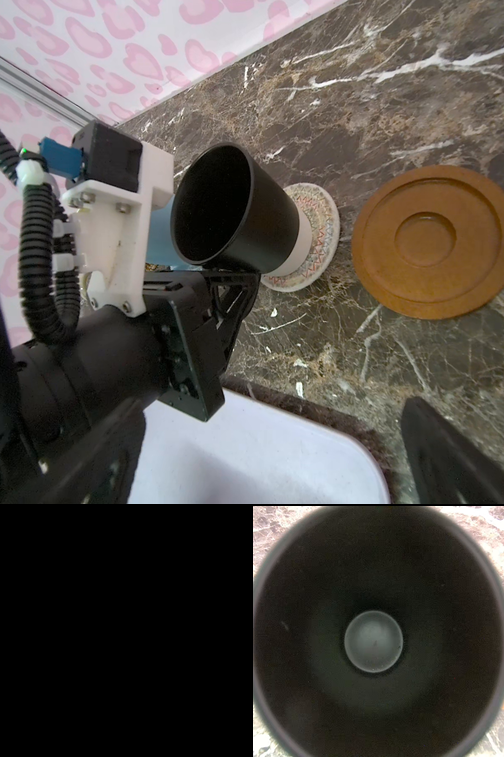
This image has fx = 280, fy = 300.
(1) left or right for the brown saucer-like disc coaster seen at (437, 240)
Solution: Right
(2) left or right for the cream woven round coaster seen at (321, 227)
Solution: Right
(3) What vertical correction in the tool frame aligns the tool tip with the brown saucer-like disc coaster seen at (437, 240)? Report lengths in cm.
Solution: Up: 0.2 centimeters
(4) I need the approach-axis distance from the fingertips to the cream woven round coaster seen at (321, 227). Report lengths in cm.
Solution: 18.4 centimeters
